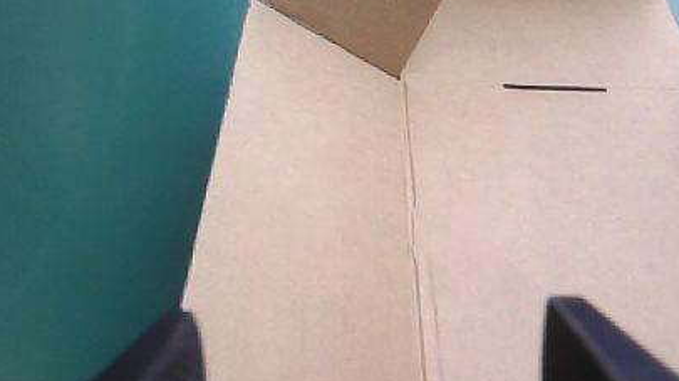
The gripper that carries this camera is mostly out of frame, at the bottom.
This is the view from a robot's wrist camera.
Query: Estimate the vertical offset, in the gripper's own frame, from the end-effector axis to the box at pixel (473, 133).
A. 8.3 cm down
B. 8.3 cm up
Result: A. 8.3 cm down
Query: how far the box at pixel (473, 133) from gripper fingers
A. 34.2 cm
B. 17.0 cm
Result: A. 34.2 cm
